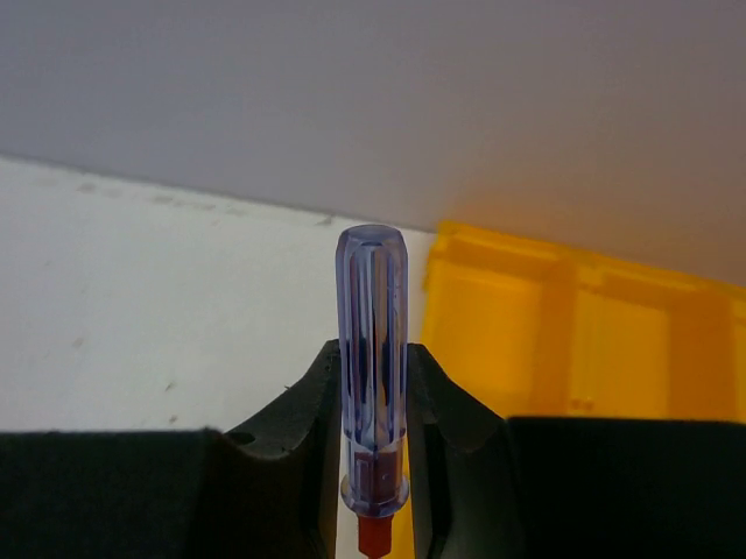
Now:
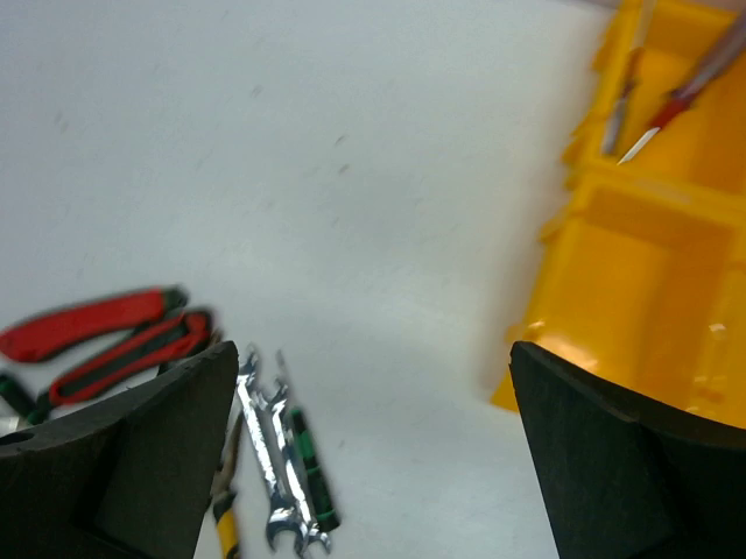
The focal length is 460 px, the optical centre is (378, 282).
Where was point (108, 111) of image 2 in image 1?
out of view
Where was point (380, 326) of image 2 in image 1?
out of view
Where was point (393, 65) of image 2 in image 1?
[225, 301]
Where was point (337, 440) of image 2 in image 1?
out of view
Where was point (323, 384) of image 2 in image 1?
out of view
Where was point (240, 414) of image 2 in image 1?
out of view
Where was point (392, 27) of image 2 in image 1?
[223, 262]
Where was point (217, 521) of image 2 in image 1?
out of view
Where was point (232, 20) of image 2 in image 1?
[56, 267]
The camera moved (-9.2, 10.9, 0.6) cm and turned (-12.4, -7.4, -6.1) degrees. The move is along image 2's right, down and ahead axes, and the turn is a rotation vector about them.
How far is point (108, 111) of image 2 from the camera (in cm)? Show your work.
In image 1: out of view, so can't triangulate
Estimated depth ≈ 41.1 cm
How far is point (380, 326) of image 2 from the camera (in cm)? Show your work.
In image 1: out of view, so can't triangulate
Estimated depth ≈ 38.0 cm
